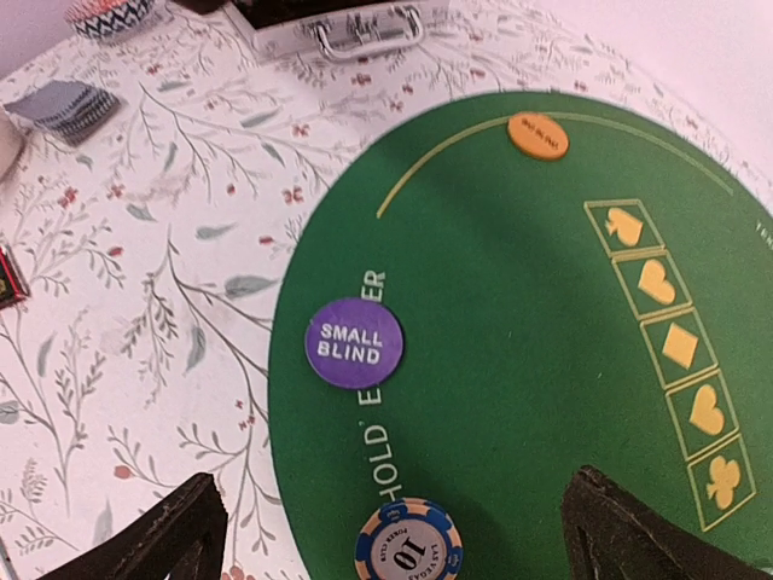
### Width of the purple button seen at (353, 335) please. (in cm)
About 5 cm.

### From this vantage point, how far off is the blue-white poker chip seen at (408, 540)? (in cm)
About 13 cm.

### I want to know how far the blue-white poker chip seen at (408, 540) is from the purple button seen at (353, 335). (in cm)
About 10 cm.

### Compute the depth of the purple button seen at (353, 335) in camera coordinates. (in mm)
About 197 mm.

